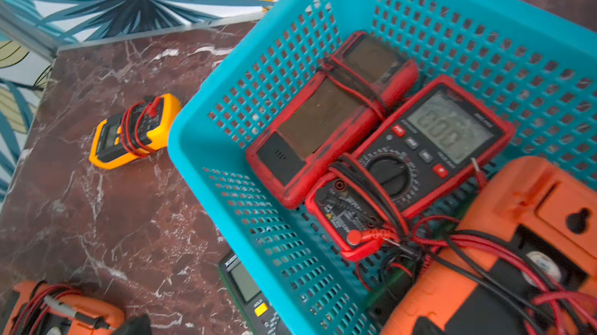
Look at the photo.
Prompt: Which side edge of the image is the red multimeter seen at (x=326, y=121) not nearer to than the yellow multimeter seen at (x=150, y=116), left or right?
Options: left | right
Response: left

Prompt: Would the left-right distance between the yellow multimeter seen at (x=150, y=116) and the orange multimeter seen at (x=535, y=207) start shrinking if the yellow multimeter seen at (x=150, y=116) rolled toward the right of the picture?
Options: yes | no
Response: yes

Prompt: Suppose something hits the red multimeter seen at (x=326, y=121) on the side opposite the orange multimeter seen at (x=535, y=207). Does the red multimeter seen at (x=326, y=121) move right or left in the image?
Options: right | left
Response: right

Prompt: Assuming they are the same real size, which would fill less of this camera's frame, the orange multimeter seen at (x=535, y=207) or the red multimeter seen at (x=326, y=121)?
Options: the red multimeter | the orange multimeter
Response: the red multimeter

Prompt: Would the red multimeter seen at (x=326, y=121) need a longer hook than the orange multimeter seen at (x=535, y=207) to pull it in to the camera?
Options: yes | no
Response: yes

